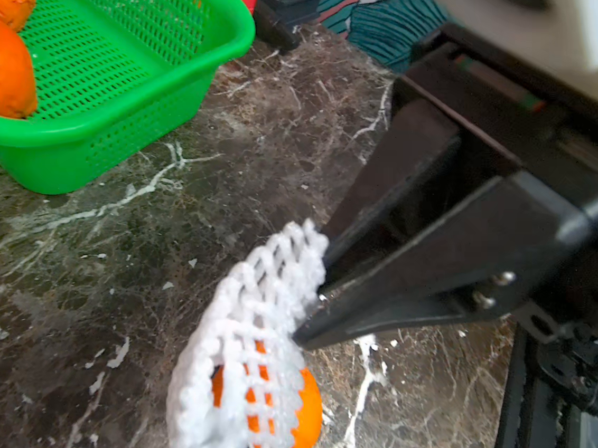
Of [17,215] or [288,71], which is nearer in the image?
[17,215]

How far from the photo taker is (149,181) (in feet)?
0.980

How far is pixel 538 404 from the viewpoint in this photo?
0.336 meters

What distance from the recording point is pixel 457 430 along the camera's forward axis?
0.958 feet

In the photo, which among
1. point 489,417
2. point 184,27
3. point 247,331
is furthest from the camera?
point 184,27

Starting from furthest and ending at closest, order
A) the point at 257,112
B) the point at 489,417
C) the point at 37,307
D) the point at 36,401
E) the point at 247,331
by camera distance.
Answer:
the point at 257,112, the point at 489,417, the point at 37,307, the point at 36,401, the point at 247,331

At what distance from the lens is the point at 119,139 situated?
25.4cm

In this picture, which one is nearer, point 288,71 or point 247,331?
point 247,331

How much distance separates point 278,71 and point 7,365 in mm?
427

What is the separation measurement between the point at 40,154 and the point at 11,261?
76mm

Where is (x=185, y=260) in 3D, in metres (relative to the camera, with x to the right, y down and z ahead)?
(-0.092, 0.027, 0.271)

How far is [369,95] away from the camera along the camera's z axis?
52.9 centimetres

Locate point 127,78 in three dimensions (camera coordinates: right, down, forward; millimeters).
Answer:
(-180, -144, 348)

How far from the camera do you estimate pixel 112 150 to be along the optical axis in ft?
0.843

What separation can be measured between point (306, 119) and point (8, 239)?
33.4 cm

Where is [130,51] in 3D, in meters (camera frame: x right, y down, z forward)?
(-0.190, -0.183, 0.376)

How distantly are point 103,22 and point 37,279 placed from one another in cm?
31.1

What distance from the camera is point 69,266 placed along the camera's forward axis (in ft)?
0.748

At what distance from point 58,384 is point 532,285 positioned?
23.3 cm

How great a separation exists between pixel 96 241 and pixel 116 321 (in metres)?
0.064

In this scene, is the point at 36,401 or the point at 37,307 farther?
the point at 37,307

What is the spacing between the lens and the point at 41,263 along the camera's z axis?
0.220 metres

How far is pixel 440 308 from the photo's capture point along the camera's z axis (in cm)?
12.8
